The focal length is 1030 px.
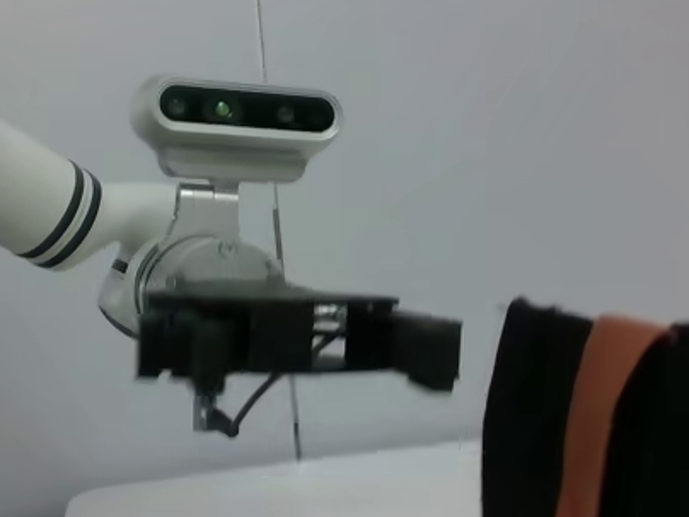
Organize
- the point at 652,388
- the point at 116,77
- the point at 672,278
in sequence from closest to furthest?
the point at 652,388 < the point at 116,77 < the point at 672,278

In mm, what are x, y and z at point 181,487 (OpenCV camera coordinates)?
(-125, 175, 792)

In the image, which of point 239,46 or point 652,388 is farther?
point 239,46

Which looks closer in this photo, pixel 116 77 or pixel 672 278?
pixel 116 77

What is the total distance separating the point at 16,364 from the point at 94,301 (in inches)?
3.03

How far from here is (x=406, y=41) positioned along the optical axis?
0.82 m

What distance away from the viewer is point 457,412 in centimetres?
87.6

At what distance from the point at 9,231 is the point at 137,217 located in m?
0.07

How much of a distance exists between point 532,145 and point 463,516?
31.4 centimetres

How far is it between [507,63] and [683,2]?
0.513 feet

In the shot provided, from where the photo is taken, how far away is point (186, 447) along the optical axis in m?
0.83

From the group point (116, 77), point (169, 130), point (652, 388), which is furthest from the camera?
point (116, 77)

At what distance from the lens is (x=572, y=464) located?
318mm

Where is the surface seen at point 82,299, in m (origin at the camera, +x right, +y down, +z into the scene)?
(-0.204, 0.032, 0.796)

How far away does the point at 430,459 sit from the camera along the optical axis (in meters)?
0.82

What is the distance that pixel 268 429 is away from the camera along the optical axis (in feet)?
2.76

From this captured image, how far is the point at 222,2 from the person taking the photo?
786 mm

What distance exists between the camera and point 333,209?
32.55 inches

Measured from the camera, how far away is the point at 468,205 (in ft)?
2.79

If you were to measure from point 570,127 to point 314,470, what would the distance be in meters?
0.35

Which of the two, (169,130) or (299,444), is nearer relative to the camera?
(169,130)

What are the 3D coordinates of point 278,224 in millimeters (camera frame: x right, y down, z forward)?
(-52, -27, 818)

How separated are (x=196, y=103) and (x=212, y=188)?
5.0 centimetres
